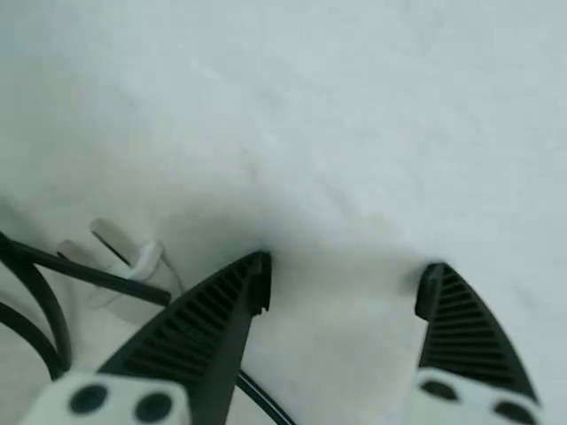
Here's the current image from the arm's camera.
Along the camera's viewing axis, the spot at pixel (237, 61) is 5.0 in out.
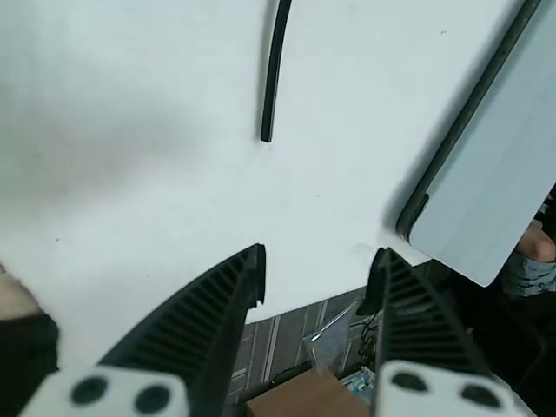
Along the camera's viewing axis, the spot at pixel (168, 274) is 7.4 in out.
